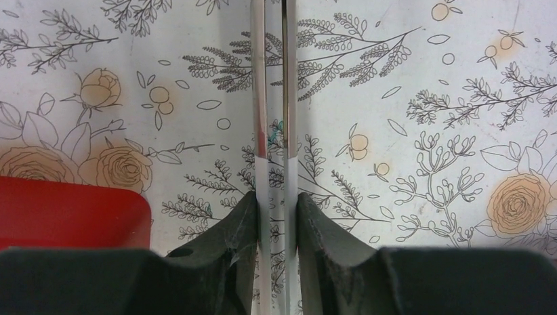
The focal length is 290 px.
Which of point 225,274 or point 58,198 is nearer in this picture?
point 225,274

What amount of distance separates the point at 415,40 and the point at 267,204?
0.110 metres

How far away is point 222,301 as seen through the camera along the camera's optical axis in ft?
0.198

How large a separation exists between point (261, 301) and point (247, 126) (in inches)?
3.98

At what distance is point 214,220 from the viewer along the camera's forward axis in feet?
0.503

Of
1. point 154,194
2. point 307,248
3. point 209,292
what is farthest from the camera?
point 154,194

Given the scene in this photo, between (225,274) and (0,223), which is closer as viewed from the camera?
(225,274)

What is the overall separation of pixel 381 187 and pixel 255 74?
0.089 metres

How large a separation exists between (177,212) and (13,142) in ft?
0.265

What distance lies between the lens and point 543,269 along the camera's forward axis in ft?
0.104

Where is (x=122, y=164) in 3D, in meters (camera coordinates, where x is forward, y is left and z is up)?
(0.142, 0.076, -0.004)

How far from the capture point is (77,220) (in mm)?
108

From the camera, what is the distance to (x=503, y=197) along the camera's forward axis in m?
0.168

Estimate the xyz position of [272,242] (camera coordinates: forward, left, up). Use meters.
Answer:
(0.160, 0.003, -0.046)

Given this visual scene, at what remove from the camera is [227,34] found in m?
0.134

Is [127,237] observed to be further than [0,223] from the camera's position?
Yes

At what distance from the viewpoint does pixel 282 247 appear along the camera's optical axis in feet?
0.529

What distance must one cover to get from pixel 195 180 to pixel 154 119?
35 mm

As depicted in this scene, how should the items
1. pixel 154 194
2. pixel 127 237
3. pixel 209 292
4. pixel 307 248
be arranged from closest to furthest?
1. pixel 209 292
2. pixel 307 248
3. pixel 127 237
4. pixel 154 194

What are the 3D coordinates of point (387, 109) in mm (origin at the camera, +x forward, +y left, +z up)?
(150, -56, 25)

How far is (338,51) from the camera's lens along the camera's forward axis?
14.1 cm

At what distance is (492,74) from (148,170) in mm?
182

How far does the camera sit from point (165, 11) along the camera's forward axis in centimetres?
12.9
